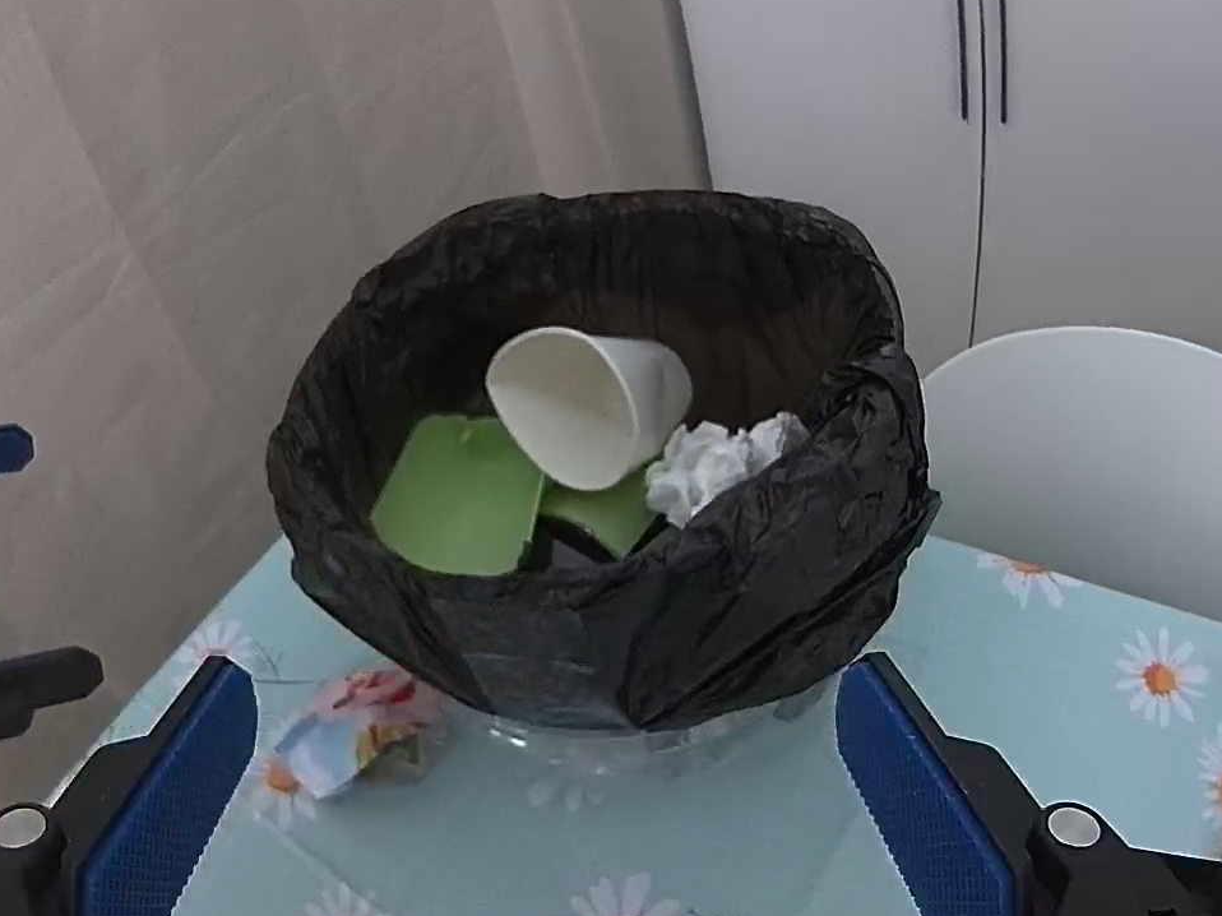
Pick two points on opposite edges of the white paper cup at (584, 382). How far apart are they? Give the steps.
Real span ~ 7.3 cm
Endpoints: (545, 328), (643, 462)
Span in pixels = sqrt((643 - 545)**2 + (462 - 328)**2) = 166 px
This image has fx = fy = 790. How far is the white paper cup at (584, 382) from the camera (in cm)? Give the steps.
Distance from the camera = focal length * real span / span in pixels = 790 * 7.3 / 166 = 34.7 cm
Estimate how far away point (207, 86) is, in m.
0.592
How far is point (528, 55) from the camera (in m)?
0.904
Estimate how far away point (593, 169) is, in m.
1.074
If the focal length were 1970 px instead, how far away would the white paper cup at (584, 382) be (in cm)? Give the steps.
Distance from the camera = focal length * real span / span in pixels = 1970 * 7.3 / 166 = 86.6 cm
